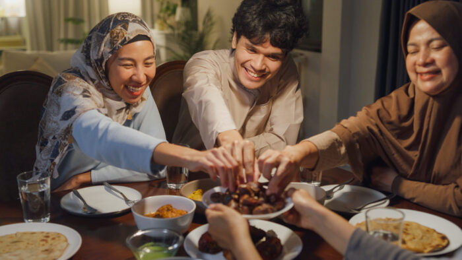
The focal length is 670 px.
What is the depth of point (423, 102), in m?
1.753
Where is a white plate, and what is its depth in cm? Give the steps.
Location: (247, 216)
Edges: (202, 195), (288, 210)
Apparent span = √((288 - 202)² + (210 - 195)²) = 87 px
True span ≈ 18.6 cm
Distance from the camera = focal length × true span / apparent span = 670 × 18.6 / 87 = 143.2 cm
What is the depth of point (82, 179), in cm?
184.7
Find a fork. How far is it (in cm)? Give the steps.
Location: (369, 203)
Edges: (350, 210), (395, 195)
Apparent span = √((395 - 350)² + (210 - 195)²) = 47 px
True span ≈ 11.2 cm
Distance from the camera = focal length × true span / apparent span = 670 × 11.2 / 47 = 159.7 cm
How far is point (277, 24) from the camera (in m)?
2.034
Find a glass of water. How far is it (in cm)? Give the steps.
Location: (34, 195)
Edges: (32, 171), (37, 222)
Apparent span = √((37 - 32)² + (222 - 171)²) = 51 px
True span ≈ 11.6 cm
Distance from the camera = focal length × true span / apparent span = 670 × 11.6 / 51 = 152.4 cm
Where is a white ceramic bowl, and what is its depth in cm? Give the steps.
Location: (164, 222)
Edges: (131, 211), (193, 213)
Apparent span = √((193 - 131)² + (213 - 211)²) = 62 px
True span ≈ 13.7 cm
Distance from the camera = focal length × true span / apparent span = 670 × 13.7 / 62 = 148.0 cm
